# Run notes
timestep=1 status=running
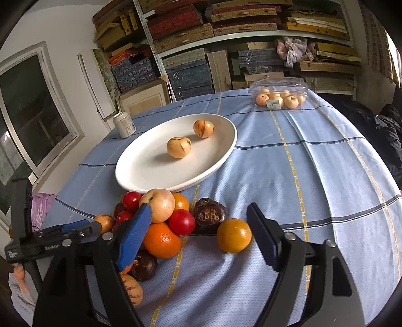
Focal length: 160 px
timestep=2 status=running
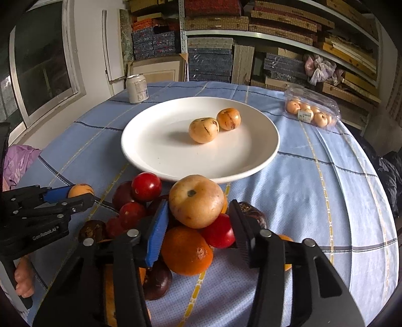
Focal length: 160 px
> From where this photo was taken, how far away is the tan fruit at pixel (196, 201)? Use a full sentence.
Relative to the camera, the tan fruit at pixel (196, 201) sits at a depth of 106 mm.
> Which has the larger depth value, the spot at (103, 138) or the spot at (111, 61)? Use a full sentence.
Of the spot at (103, 138) and the spot at (111, 61), the one farther from the camera is the spot at (111, 61).
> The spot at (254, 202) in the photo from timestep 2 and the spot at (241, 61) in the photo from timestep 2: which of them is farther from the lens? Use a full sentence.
Of the spot at (254, 202) in the photo from timestep 2 and the spot at (241, 61) in the photo from timestep 2, the one sitting further away is the spot at (241, 61) in the photo from timestep 2.
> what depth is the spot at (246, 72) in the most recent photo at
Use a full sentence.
The spot at (246, 72) in the most recent photo appears at a camera distance of 1097 mm.
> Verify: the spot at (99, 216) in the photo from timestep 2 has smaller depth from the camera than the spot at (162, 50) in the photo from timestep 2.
yes
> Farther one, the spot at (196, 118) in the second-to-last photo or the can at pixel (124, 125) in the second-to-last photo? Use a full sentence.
Seen from the camera, of the spot at (196, 118) in the second-to-last photo and the can at pixel (124, 125) in the second-to-last photo the further one is the can at pixel (124, 125) in the second-to-last photo.
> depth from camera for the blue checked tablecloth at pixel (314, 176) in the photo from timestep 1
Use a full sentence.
By my estimate, the blue checked tablecloth at pixel (314, 176) in the photo from timestep 1 is 186 mm from the camera.
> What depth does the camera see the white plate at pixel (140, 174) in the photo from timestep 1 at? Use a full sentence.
By my estimate, the white plate at pixel (140, 174) in the photo from timestep 1 is 298 mm from the camera.
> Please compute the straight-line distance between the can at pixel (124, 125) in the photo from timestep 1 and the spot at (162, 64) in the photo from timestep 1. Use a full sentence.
The distance of the can at pixel (124, 125) in the photo from timestep 1 from the spot at (162, 64) in the photo from timestep 1 is about 1063 mm.
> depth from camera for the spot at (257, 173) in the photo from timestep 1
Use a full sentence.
Along the camera's viewing axis, the spot at (257, 173) in the photo from timestep 1 is 228 mm out.
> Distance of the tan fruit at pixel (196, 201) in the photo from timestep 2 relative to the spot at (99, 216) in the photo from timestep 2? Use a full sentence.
Between the spot at (99, 216) in the photo from timestep 2 and the tan fruit at pixel (196, 201) in the photo from timestep 2, the distance is 142 mm.
